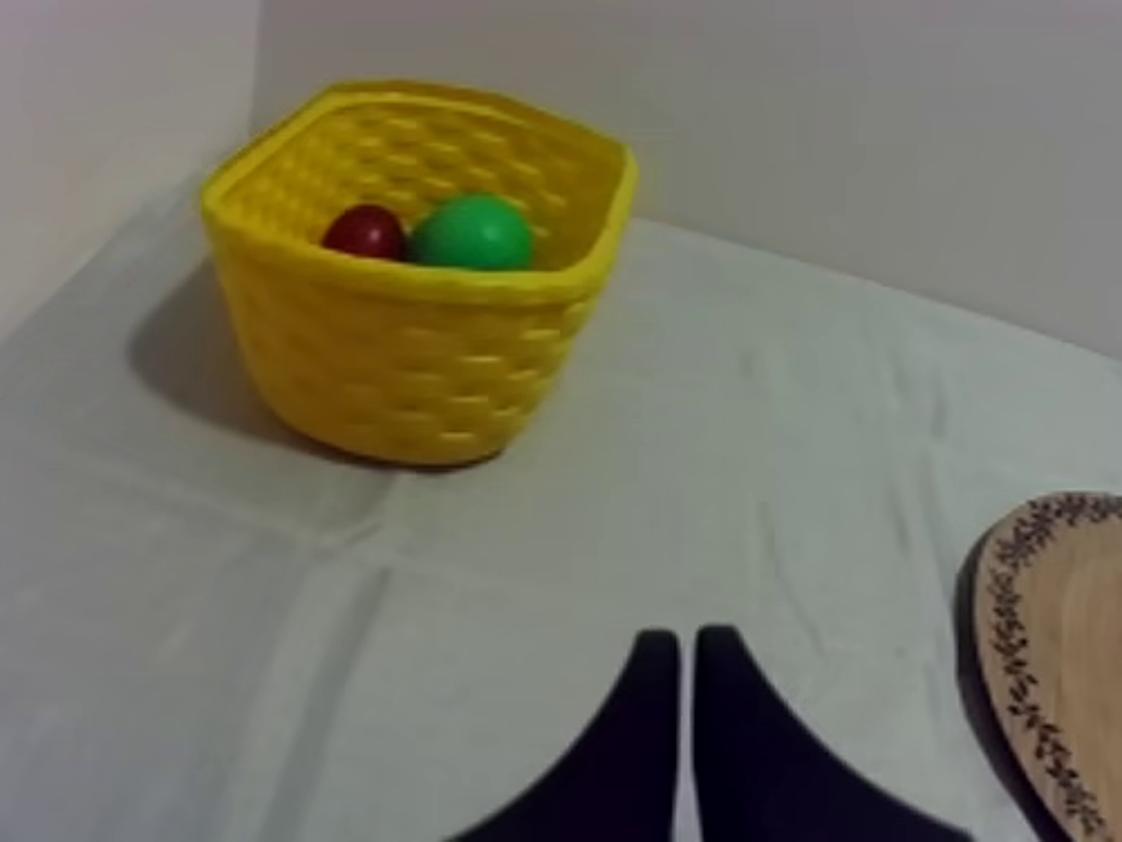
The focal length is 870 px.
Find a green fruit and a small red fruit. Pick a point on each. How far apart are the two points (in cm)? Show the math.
Green fruit: pixel (471, 236), depth ≈ 44.6 cm
Small red fruit: pixel (361, 229), depth ≈ 43.4 cm
Offset across the image ≈ 5.9 cm
Depth offset = 44.6 - 43.4 = 1.2 cm
Straight-line distance = sqrt(offset across the image^2 + depth offset^2) = sqrt(5.9^2 + 1.2^2) = 6.0 cm
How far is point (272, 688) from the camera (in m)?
0.28
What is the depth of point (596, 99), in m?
0.63
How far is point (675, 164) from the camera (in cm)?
65.2
